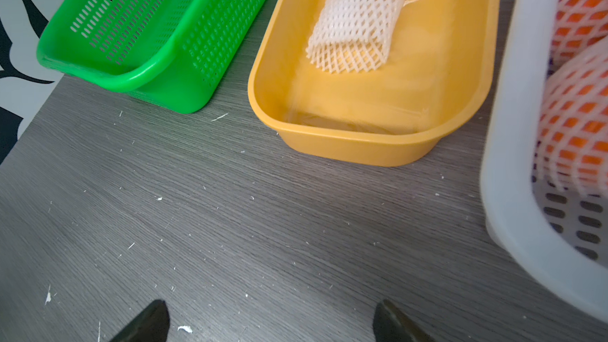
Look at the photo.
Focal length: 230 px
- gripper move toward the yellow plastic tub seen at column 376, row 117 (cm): 9.2 right, then 4.0 up, then 15.1 forward
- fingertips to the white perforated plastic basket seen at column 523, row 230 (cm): 9.0
